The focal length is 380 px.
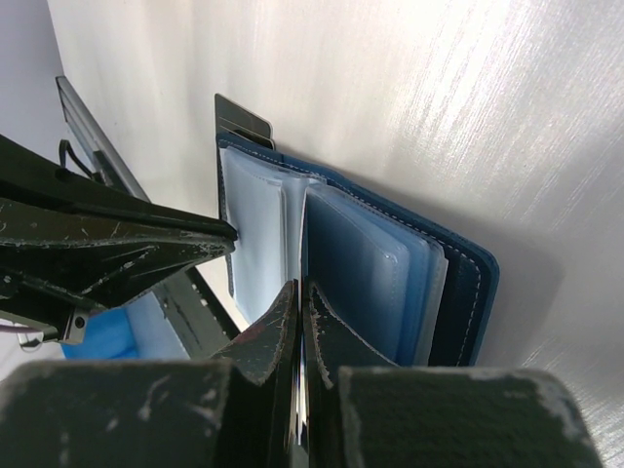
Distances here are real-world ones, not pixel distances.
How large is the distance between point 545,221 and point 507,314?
29 mm

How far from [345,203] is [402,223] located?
2.2 cm

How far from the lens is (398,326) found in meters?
0.113

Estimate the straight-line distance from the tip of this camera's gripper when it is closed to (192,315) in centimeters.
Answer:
24.1

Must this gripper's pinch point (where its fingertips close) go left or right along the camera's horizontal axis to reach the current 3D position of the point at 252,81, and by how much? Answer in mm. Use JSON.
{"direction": "left", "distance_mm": 23}

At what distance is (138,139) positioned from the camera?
0.339m

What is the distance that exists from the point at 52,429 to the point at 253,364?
0.044 meters

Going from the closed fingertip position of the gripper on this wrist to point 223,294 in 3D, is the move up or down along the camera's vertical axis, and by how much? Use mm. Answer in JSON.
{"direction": "down", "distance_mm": 23}

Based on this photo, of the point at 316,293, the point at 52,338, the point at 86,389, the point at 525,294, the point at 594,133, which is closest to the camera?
the point at 86,389

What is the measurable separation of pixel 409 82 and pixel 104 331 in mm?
723

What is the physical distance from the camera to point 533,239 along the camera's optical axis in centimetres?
9.3

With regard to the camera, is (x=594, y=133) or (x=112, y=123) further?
(x=112, y=123)

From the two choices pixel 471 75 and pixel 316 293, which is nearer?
pixel 471 75

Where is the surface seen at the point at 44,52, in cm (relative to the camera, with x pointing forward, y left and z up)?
(56.0, 39.7, 27.4)

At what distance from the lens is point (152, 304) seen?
1.611 ft

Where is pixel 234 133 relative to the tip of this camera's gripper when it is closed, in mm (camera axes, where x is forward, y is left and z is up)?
(45, 36, 73)

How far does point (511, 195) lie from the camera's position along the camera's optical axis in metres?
0.094

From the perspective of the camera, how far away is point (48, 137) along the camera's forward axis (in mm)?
635

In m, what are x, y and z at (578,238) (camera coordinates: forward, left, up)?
(0.085, -0.060, 0.000)

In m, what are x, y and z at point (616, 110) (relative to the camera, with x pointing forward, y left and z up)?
(0.073, -0.059, 0.025)

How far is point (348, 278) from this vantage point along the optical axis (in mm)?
130

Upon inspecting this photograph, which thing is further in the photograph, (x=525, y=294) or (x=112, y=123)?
(x=112, y=123)

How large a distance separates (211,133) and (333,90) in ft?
0.357

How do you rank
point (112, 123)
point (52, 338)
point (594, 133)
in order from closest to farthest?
1. point (594, 133)
2. point (52, 338)
3. point (112, 123)

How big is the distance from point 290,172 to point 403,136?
0.173 ft

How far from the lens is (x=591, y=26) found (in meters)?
0.073

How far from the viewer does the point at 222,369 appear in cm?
3.3
